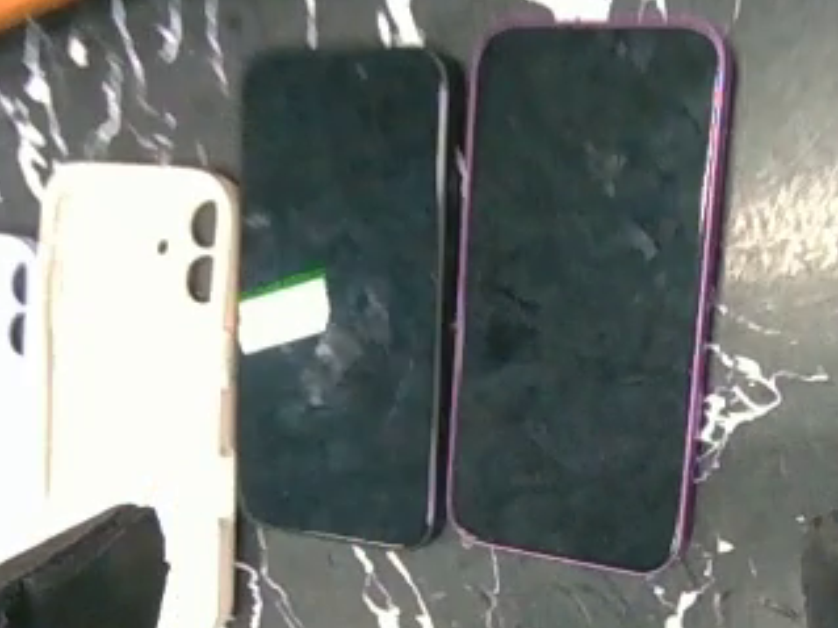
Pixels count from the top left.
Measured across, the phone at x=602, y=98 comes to 0.072 m.
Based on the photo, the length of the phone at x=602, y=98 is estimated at 0.145 m.
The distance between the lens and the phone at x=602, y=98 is 0.306 m.
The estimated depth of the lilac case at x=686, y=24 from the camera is 0.296 m.
